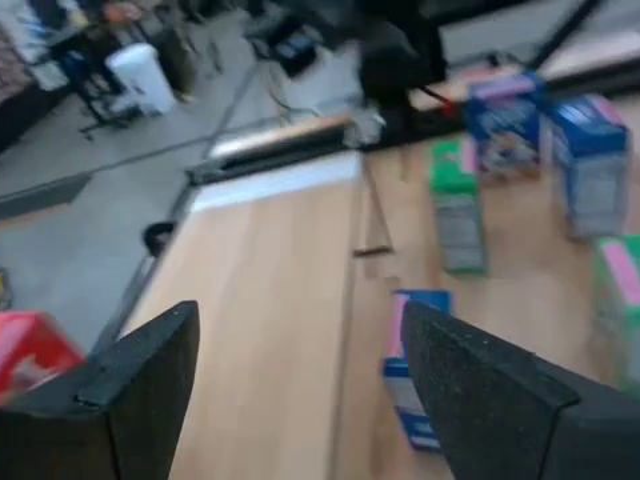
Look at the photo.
Question: Imagine arms parked at each side of the frame. Which arm, left or right, would need to stretch more to reach the red box at (x=14, y=352)?
Answer: right

Question: Suppose the picture is shown in a mirror. Does the green box at (x=455, y=187) then appear on the right?
Answer: no

